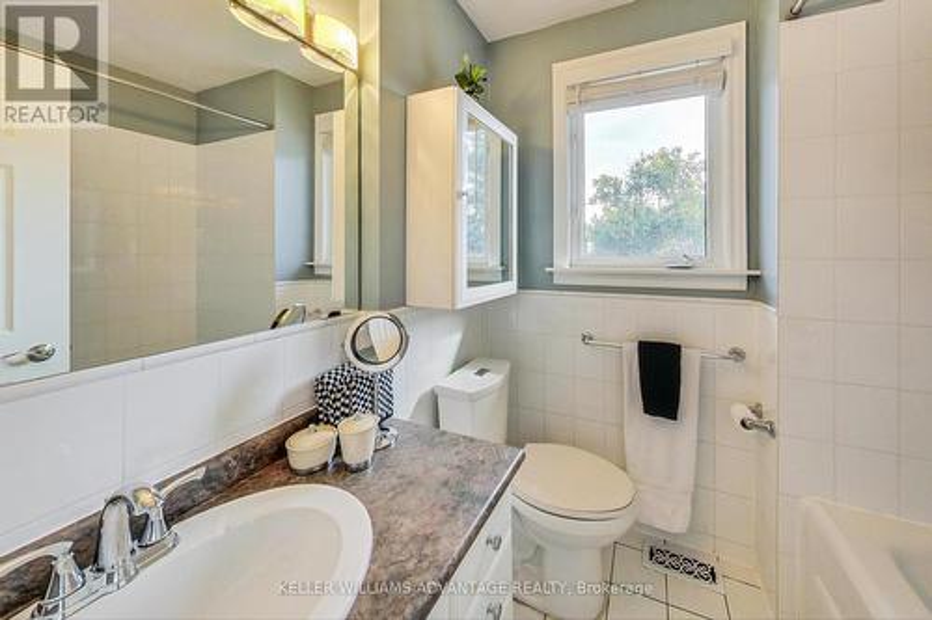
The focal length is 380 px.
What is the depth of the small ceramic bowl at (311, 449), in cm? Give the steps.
Edges: (285, 446), (336, 446)
True size ≈ 11.7 cm
Size in the image = 336 - 285 = 51 px
Depth = focal length * true size / size in the image = 380 * 11.7 / 51 = 87.2 cm
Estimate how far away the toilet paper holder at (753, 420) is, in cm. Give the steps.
Edges: (730, 412), (774, 423)
True size ≈ 15.9 cm
Size in the image = sqrt((774 - 730)^2 + (423 - 412)^2) = 45 px
Depth = focal length * true size / size in the image = 380 * 15.9 / 45 = 134.3 cm
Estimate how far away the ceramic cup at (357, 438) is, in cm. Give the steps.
Edges: (358, 413), (358, 470)
True size ≈ 13.0 cm
Size in the image = 470 - 413 = 57 px
Depth = focal length * true size / size in the image = 380 * 13.0 / 57 = 86.7 cm
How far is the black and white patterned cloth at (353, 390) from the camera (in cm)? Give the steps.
Edges: (314, 393), (394, 393)
True size ≈ 21.4 cm
Size in the image = 394 - 314 = 80 px
Depth = focal length * true size / size in the image = 380 * 21.4 / 80 = 101.6 cm
